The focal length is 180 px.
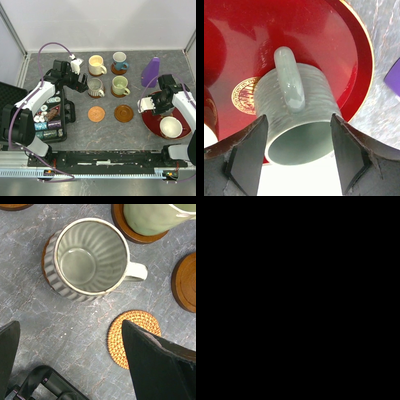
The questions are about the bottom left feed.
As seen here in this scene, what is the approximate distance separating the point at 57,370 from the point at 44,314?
0.090m

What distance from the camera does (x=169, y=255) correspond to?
1.080 feet

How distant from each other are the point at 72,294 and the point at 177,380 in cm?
14.5

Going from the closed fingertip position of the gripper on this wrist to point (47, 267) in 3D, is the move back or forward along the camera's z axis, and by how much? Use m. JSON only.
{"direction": "forward", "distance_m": 0.050}

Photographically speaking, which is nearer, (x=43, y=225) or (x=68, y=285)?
(x=68, y=285)

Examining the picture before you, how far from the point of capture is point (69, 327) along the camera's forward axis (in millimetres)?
274

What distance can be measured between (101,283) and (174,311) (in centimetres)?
16.3

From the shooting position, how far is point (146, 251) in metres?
0.314

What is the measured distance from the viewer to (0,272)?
0.785ft

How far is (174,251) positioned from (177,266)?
0.093 ft

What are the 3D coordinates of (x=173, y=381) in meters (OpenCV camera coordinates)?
(0.032, 0.034, 0.080)

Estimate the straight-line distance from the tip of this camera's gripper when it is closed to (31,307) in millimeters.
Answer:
132

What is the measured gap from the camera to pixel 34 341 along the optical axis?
25.7 cm

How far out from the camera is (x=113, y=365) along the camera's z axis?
299mm

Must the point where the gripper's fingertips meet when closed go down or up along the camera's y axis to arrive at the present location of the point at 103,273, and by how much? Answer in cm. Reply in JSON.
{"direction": "up", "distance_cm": 6.1}

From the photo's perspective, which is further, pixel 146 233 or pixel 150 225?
pixel 146 233

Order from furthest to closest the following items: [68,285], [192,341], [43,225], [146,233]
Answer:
[192,341] → [146,233] → [43,225] → [68,285]

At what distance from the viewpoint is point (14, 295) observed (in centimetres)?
24.6

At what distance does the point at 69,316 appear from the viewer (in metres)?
0.273

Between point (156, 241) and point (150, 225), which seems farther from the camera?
point (156, 241)

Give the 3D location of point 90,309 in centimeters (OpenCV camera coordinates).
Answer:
(-1.3, 1.2, 28.4)

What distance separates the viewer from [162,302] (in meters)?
0.326

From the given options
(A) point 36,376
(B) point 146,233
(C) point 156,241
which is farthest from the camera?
(C) point 156,241

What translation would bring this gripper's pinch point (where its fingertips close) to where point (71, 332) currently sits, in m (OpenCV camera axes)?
(-0.018, 0.029, 0.128)

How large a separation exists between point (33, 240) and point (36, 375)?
0.648ft

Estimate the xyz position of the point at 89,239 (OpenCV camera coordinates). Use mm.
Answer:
(-13, -88, 249)

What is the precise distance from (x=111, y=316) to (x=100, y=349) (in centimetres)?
5.7
